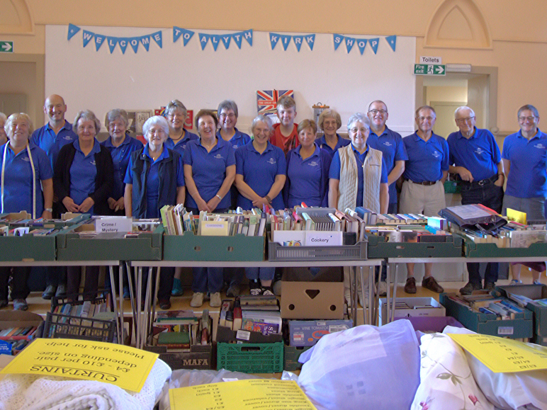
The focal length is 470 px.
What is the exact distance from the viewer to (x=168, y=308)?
3778 millimetres

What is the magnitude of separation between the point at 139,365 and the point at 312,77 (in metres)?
4.93

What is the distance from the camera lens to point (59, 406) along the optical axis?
1.00 metres

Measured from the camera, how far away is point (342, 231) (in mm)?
2442

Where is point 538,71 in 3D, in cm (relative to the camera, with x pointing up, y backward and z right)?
(172, -594, 340)

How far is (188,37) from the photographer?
5532 millimetres

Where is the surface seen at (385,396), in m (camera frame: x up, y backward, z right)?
(-0.60, -1.46, 0.35)

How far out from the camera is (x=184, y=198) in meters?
3.89

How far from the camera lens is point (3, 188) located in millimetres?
3681

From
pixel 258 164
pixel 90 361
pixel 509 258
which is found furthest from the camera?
pixel 258 164

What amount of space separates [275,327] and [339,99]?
148 inches

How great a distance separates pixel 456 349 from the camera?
1265 mm

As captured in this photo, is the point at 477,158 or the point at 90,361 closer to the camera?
the point at 90,361

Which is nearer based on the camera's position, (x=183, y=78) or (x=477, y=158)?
(x=477, y=158)

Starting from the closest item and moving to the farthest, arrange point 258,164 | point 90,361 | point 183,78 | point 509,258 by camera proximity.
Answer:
point 90,361
point 509,258
point 258,164
point 183,78

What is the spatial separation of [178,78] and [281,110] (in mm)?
1878

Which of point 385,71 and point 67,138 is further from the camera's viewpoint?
point 385,71

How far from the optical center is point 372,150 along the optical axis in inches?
149

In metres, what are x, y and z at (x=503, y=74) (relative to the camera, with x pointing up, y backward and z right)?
(1.66, -5.90, 2.93)

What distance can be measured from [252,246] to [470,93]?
5227 mm

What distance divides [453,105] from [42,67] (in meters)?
7.44

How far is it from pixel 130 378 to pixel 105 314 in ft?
5.50

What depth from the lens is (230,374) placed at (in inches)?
89.4
